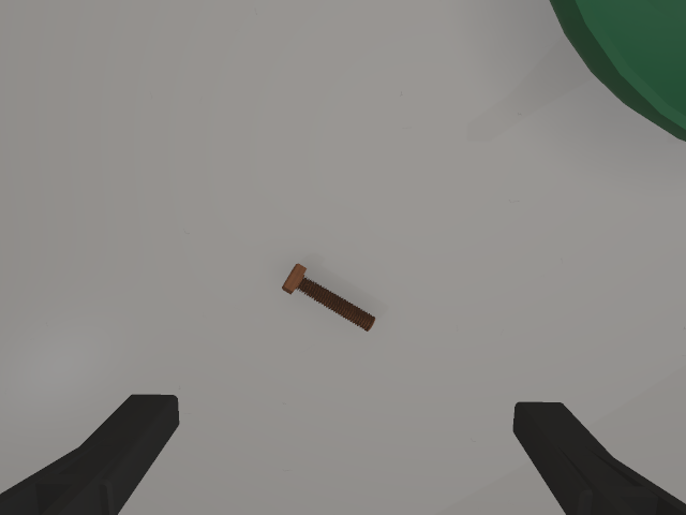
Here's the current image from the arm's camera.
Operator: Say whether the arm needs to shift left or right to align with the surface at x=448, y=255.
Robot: Right, that's it.
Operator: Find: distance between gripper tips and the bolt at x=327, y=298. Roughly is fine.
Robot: Around 11cm to the bolt at x=327, y=298.
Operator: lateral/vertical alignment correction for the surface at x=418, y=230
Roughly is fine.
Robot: Just 3cm to the right and 2cm up.
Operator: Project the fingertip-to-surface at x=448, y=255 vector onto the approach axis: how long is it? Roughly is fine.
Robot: Looks like 12cm.
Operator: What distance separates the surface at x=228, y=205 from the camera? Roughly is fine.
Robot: The camera is 20cm from the surface at x=228, y=205.
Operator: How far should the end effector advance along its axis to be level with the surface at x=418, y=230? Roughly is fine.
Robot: 12cm or so.
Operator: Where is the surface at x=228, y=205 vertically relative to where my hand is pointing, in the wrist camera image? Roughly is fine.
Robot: About 4cm up.
